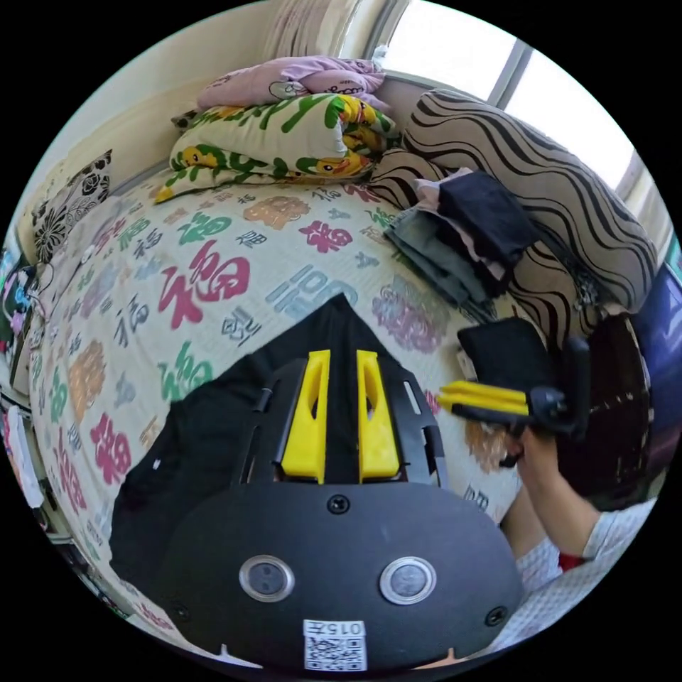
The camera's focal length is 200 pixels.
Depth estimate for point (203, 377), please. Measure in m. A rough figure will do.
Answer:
It's roughly 0.29m from the lens.
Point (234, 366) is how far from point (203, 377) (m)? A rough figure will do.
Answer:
Best guess: 0.06m.
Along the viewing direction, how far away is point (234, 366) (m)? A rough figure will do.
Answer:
Depth: 0.30m.
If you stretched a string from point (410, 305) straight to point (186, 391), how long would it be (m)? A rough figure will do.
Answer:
Roughly 0.48m.
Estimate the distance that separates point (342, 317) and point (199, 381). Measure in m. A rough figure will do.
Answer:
It's about 0.28m.
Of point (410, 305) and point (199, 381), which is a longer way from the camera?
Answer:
Point (410, 305), I'd say.
